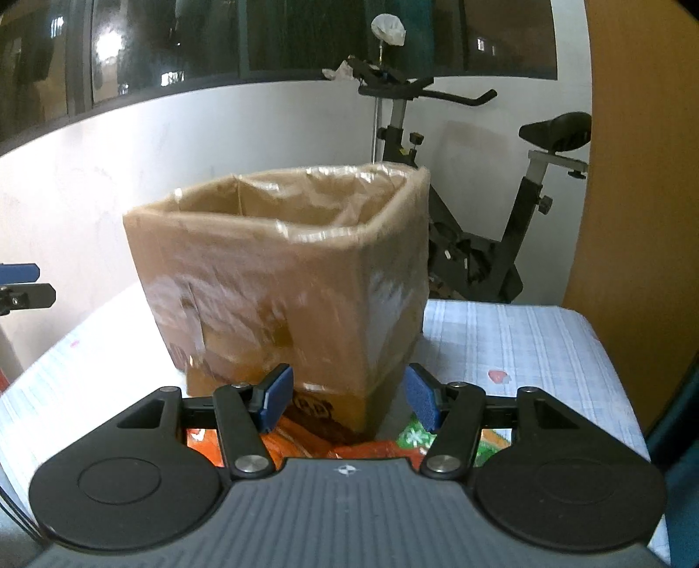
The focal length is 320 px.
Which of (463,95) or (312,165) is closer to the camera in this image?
(463,95)

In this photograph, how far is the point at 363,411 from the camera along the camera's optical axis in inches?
10.09

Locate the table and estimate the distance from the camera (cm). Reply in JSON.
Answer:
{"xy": [524, 341], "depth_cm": 40.9}

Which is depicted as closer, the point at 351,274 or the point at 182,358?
the point at 351,274

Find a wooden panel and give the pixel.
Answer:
(634, 175)

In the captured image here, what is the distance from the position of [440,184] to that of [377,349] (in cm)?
131.5

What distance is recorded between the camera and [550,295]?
1.080m

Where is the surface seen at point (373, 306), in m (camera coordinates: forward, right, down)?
(0.216, 0.019, 0.012)

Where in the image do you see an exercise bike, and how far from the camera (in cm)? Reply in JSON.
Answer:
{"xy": [518, 218], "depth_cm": 86.5}

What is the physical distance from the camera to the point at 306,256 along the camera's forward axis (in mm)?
198

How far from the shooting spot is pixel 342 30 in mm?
1324

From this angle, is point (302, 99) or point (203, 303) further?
point (302, 99)

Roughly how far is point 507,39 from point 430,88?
0.445 meters

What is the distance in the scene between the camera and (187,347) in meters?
0.346

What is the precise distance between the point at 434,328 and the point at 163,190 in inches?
43.37

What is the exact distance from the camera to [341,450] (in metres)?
0.241

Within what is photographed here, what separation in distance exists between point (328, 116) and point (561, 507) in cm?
157.7

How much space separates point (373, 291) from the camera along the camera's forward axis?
0.691 feet

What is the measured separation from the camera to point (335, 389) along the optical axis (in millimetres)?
252

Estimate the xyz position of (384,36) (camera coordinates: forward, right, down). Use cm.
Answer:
(127.7, 20.1, -126.7)
